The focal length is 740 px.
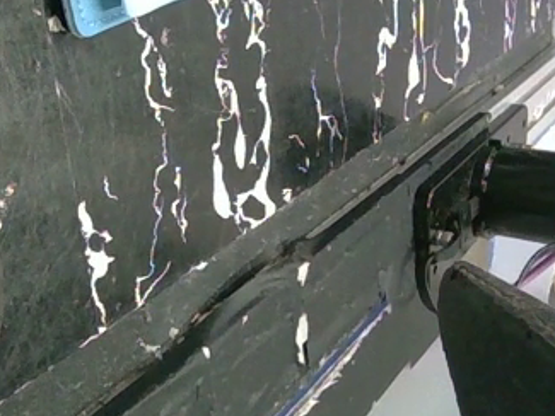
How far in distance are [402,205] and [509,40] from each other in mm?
197

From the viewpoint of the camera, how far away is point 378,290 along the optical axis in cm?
42.1

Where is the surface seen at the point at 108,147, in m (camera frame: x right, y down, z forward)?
(-0.052, -0.019, 0.222)

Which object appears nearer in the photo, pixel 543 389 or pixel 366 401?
pixel 543 389

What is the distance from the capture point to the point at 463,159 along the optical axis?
49.0 centimetres

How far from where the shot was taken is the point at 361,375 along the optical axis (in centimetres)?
41.1

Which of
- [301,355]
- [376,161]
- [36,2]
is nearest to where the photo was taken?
[36,2]

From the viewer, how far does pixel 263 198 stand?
30.1 cm

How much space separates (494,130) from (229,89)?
32.4cm

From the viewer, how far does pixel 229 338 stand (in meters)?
0.30

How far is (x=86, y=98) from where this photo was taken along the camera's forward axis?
0.695 feet

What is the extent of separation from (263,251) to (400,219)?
5.68 inches

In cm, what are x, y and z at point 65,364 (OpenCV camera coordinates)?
(-6.5, 4.8, 22.5)

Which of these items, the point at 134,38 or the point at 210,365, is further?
the point at 210,365

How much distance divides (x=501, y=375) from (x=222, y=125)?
0.17m

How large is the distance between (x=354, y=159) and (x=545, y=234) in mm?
182

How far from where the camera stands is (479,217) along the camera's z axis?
510 mm

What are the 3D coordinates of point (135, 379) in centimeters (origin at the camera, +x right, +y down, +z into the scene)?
(-5.0, 6.0, 25.6)

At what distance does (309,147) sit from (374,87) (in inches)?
2.59

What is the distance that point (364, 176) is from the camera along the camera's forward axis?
38.6 centimetres

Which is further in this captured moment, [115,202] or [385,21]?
[385,21]

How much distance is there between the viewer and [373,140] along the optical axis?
1.245 ft

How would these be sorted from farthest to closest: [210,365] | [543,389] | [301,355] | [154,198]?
[301,355] → [210,365] → [154,198] → [543,389]
